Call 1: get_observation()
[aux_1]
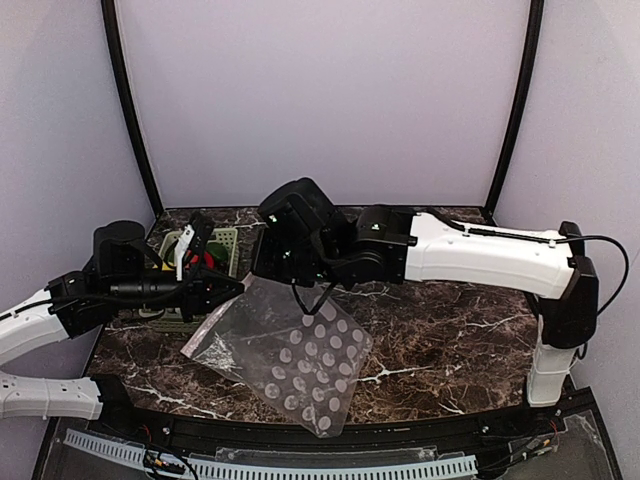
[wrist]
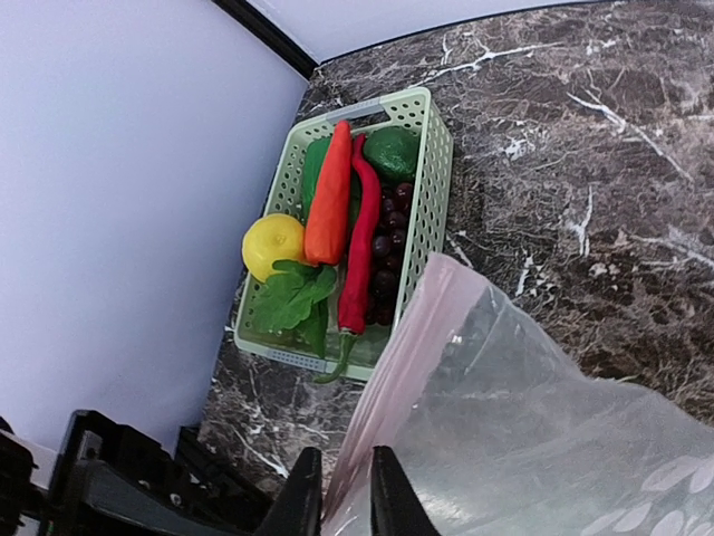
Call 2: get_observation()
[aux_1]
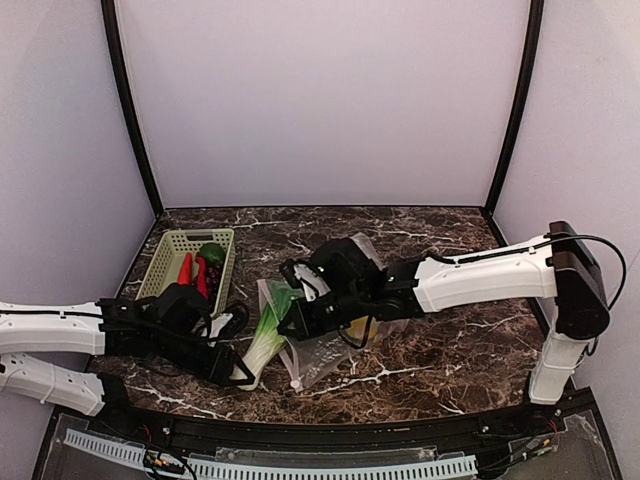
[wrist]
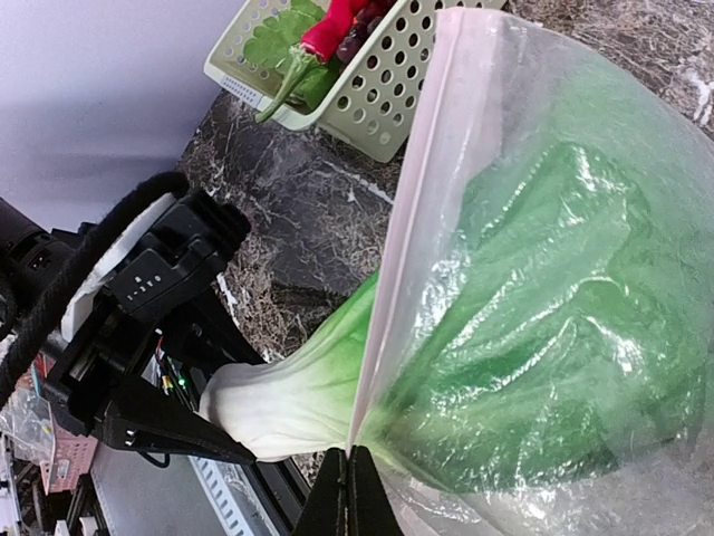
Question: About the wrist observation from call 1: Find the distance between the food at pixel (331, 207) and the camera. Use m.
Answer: The camera is 0.378 metres from the food at pixel (331, 207).

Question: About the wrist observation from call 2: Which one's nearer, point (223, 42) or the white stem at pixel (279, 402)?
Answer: The white stem at pixel (279, 402), it seems.

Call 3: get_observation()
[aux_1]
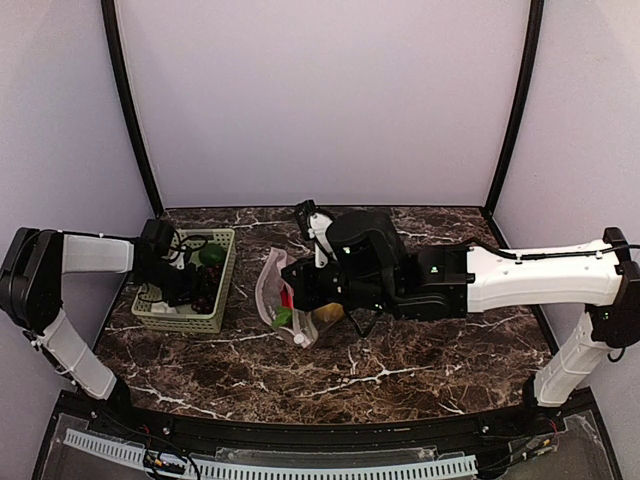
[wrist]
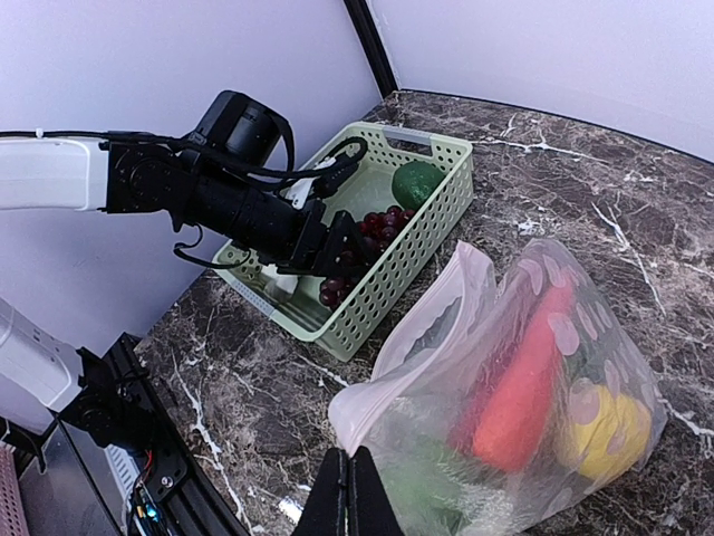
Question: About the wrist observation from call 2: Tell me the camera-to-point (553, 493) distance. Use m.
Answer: 0.140 metres.

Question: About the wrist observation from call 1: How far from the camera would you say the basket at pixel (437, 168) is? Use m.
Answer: Roughly 0.377 metres.

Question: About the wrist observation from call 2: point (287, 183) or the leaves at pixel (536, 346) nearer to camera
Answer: The leaves at pixel (536, 346) sits closer.

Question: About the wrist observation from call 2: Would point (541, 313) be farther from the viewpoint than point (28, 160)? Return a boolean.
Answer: false

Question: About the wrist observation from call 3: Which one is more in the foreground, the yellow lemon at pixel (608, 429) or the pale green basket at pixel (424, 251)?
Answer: The yellow lemon.

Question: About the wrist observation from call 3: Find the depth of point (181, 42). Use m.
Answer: Around 0.470 metres.

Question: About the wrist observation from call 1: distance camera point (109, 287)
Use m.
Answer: About 0.472 metres.

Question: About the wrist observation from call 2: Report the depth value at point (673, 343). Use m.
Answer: The depth is 0.121 metres.

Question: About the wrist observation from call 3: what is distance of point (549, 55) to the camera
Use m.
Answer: Somewhere near 0.468 metres.

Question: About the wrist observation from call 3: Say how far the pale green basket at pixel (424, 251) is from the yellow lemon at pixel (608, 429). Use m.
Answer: That's roughly 0.278 metres.

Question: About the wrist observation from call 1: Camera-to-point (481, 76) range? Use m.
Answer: Looks like 0.426 metres.

